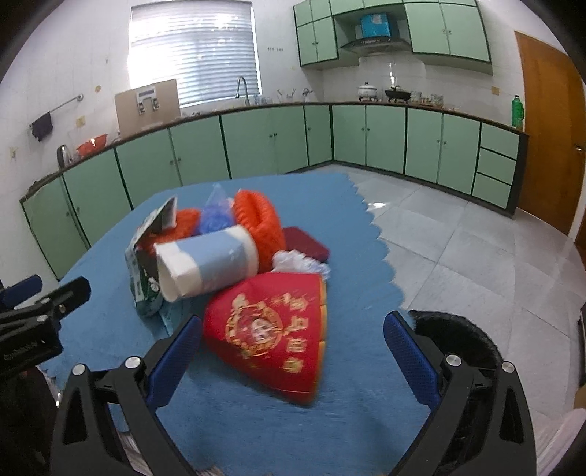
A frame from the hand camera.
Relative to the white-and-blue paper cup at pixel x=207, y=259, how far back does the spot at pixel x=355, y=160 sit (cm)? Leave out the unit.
223.2
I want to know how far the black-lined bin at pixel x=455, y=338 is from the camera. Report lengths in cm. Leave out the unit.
37.1
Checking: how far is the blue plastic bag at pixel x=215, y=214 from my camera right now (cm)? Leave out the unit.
21.4
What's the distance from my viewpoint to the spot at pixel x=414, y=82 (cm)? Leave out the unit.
176.0
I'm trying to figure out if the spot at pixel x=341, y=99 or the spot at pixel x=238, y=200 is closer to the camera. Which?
spot at pixel x=238, y=200
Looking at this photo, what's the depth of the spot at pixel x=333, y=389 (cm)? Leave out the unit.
13.6
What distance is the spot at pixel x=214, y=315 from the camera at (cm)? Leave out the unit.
14.6
